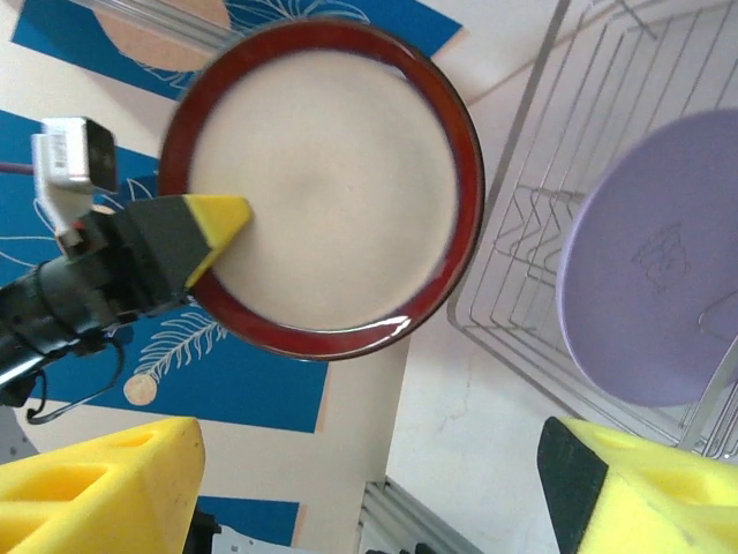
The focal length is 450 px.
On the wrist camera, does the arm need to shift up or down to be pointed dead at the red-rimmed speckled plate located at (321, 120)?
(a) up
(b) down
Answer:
(a)
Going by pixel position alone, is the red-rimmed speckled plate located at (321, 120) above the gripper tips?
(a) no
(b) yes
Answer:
(b)
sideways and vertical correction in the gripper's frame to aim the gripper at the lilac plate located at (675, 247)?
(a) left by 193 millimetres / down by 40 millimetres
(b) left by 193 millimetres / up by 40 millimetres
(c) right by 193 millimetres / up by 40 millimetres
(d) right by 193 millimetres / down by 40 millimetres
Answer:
(d)
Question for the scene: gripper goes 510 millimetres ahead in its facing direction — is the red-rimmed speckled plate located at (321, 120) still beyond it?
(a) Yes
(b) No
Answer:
(b)
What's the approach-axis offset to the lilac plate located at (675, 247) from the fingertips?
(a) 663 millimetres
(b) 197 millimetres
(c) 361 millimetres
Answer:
(b)
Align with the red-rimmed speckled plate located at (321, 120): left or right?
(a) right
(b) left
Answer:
(b)
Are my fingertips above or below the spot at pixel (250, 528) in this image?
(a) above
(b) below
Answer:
(a)
